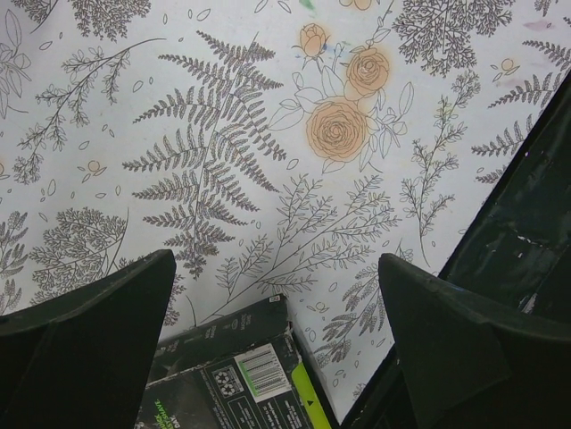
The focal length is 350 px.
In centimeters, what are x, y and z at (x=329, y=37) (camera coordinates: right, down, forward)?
(3.2, -11.2, 21.6)

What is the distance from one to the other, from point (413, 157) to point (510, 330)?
183 millimetres

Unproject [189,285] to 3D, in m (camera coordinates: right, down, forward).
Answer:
(-0.062, 0.047, 0.243)

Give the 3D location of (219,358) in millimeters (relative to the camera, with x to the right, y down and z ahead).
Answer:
(-33, 79, 196)

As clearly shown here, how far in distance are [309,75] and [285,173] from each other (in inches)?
2.50

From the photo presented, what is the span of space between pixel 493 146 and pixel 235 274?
7.64 inches

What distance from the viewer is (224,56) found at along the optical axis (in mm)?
217

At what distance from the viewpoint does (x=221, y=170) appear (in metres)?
0.23

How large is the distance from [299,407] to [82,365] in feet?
0.50

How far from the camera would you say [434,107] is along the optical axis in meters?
0.23

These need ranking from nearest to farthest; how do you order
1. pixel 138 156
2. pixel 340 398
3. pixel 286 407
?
pixel 286 407 → pixel 138 156 → pixel 340 398

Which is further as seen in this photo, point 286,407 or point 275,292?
point 275,292

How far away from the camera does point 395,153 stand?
0.23 m

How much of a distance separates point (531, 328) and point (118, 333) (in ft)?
0.34

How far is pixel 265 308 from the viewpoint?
0.23 metres

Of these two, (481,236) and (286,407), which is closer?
(286,407)

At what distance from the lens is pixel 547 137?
0.23 metres

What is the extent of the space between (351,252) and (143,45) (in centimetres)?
18.9

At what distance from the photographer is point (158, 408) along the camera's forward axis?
20.0 centimetres

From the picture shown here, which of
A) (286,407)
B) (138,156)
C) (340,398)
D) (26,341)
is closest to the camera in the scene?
(26,341)

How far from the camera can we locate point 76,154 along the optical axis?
22.5 cm

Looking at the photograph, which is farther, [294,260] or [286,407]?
[294,260]

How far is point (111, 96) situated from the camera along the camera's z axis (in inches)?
8.62
